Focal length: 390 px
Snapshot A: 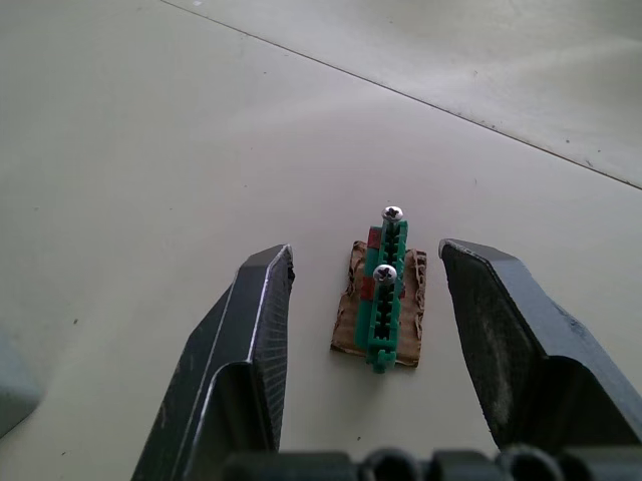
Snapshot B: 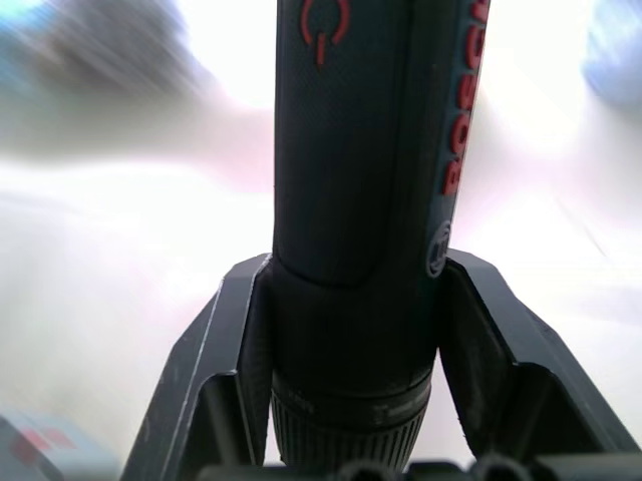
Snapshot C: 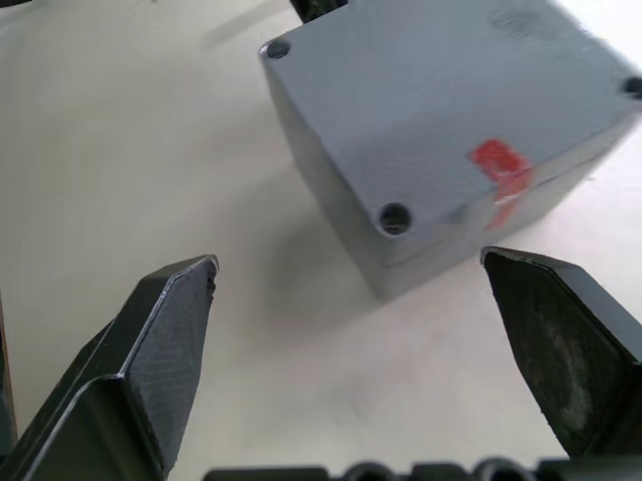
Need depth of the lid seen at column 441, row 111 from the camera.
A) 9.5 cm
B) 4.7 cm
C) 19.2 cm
A)
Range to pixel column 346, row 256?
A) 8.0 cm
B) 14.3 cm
B)
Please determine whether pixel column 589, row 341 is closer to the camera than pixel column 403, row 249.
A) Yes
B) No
A)
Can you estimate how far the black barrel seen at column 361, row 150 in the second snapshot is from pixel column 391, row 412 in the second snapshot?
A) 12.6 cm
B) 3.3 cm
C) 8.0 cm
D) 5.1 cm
D)
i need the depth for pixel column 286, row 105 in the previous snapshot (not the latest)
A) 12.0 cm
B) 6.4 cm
B)
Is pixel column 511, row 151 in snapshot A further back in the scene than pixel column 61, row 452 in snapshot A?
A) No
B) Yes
B)
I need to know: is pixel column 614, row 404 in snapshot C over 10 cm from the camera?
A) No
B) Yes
A)
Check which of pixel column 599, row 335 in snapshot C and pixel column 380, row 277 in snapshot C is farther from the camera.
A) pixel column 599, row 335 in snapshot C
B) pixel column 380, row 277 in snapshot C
B)
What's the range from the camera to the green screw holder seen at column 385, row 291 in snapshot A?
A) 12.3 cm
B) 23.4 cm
A)
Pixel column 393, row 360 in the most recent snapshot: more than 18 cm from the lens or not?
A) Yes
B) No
B)
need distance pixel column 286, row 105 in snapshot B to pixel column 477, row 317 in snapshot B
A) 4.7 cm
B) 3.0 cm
A)
